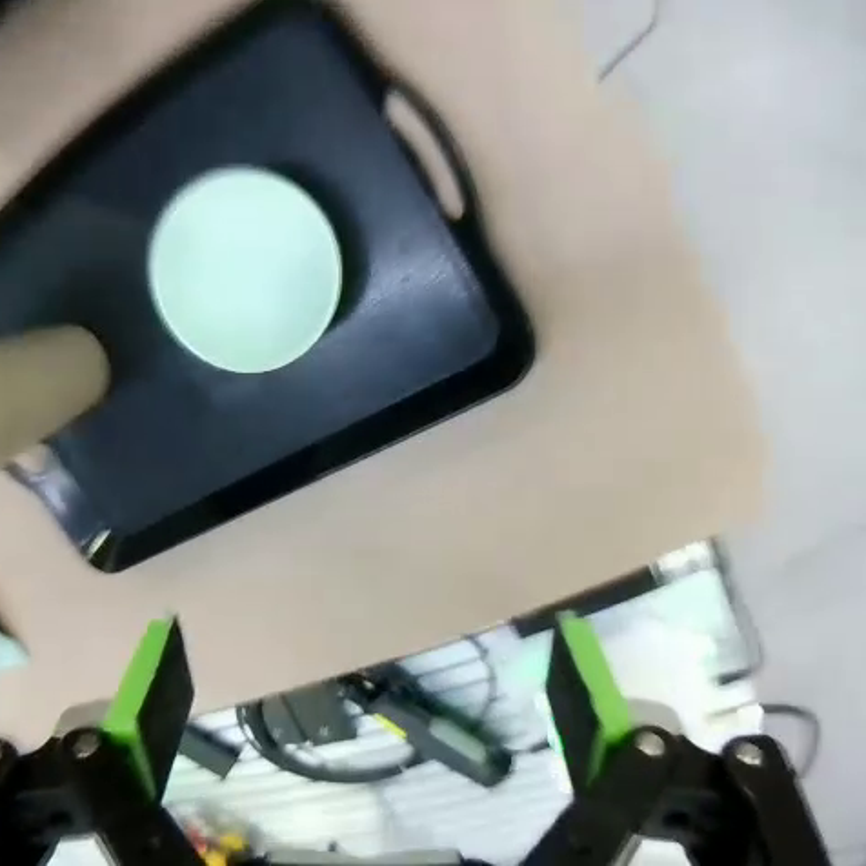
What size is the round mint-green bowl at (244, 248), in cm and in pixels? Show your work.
Real size ≈ 11.6 cm
Edge pixels: (244, 168), (244, 372)
Size in pixels = 372 - 168 = 204 px
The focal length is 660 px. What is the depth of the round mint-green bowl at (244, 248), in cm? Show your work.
Depth = focal length · real size / size in pixels = 660 · 11.6 / 204 = 37.5 cm
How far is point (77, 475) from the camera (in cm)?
50.1
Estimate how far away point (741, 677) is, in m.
0.562
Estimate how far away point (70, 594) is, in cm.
55.7
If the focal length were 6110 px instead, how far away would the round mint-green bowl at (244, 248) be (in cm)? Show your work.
Depth = focal length · real size / size in pixels = 6110 · 11.6 / 204 = 347.4 cm
